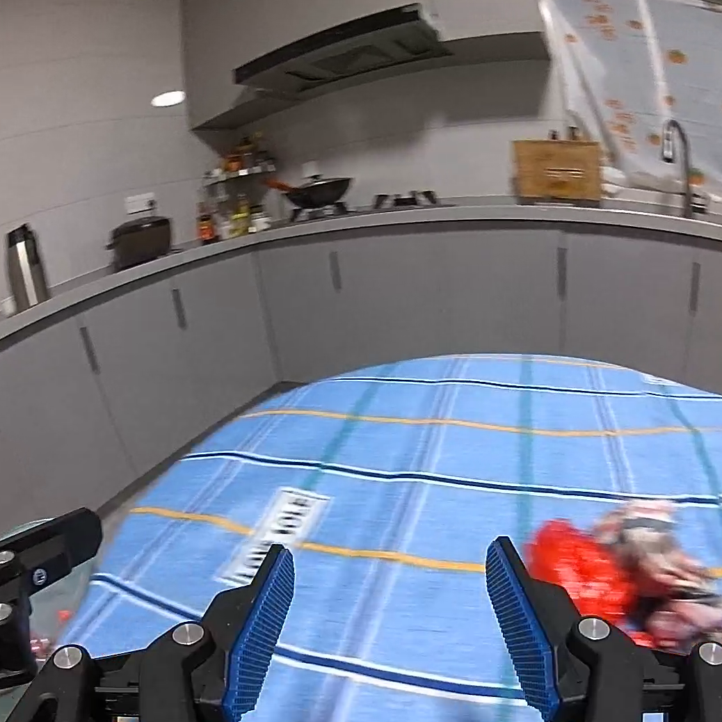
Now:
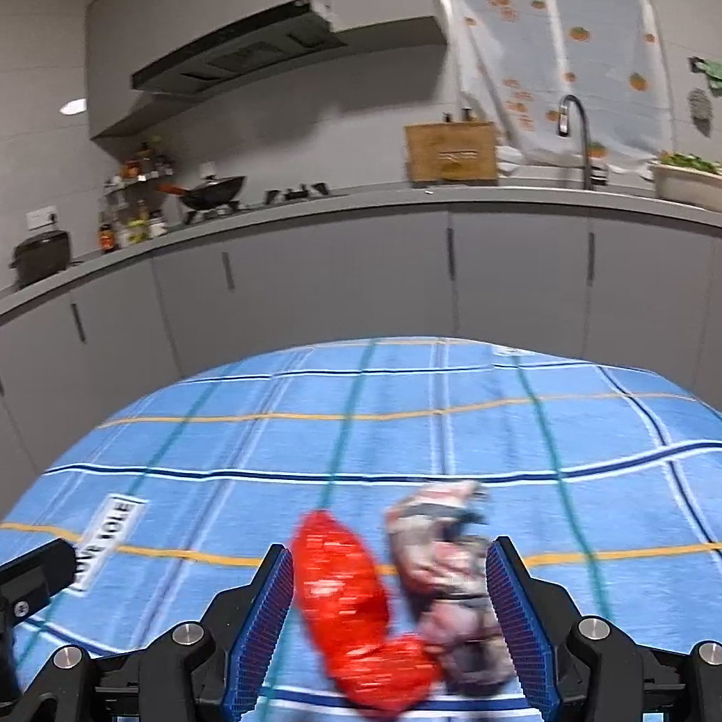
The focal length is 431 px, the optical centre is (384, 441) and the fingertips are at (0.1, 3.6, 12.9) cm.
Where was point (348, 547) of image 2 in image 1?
[597, 552]
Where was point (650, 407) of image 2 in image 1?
out of view
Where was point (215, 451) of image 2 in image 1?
[395, 452]
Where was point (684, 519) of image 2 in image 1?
out of view
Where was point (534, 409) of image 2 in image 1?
[692, 438]
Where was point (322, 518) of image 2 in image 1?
[562, 526]
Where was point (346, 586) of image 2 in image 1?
[610, 587]
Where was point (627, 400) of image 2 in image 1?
out of view
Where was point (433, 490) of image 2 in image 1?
[641, 506]
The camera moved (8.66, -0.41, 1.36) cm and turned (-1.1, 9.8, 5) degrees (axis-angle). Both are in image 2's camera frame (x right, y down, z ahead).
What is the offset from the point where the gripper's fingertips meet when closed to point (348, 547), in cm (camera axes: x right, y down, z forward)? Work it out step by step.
Same point in image 1: (597, 552)
Lens distortion: too large to triangulate
Estimated depth ≈ 17.9 cm
Right of the camera = (x − centre x) × depth / focal length = (348 − 384) × 17.9 / 431 = -1.5 cm
Down from the camera = (y − centre y) × depth / focal length = (547 − 441) × 17.9 / 431 = 4.4 cm
Offset = (right, down, depth) − fingertips = (-1.5, 4.4, 17.9) − (0.1, 3.6, 12.9) = (-1.6, 0.8, 5.0) cm
Between the fingers? no
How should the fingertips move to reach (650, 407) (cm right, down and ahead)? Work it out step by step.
Same point in image 1: out of view, so can't triangulate
Estimated depth ≈ 28.1 cm
Right of the camera ≈ 20.2 cm
Down from the camera ≈ -2.6 cm
Offset = (right, down, depth) − fingertips = (20.2, -2.6, 28.1) − (0.1, 3.6, 12.9) = (20.1, -6.2, 15.2) cm
Between the fingers? no
